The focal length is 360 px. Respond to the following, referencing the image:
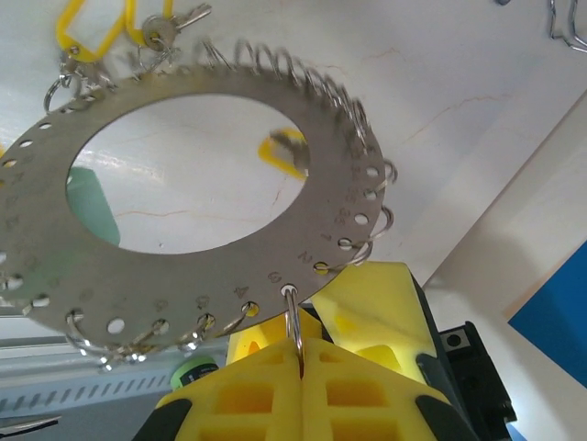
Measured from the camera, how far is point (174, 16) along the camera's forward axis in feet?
0.600

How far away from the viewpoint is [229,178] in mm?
264

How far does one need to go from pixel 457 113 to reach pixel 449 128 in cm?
1.6

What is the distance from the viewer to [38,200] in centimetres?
12.5

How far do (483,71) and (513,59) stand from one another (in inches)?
1.87

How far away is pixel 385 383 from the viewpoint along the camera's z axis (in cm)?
6.8

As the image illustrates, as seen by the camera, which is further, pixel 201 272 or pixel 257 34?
pixel 257 34

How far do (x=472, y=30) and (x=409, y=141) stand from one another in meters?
0.107

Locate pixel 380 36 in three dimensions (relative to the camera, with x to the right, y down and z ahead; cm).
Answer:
(6.3, -13.4, 26.2)

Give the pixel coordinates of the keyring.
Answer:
(197, 280)

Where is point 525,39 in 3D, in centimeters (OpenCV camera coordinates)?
(23.7, -18.5, 36.6)

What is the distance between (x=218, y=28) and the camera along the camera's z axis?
198 mm

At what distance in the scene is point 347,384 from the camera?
7.2cm

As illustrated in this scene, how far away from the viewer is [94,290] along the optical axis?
4.02 inches

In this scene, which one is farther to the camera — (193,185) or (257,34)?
(193,185)

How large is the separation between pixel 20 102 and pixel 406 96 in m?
0.278

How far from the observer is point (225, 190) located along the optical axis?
26.8 centimetres

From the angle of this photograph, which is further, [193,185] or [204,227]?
[204,227]
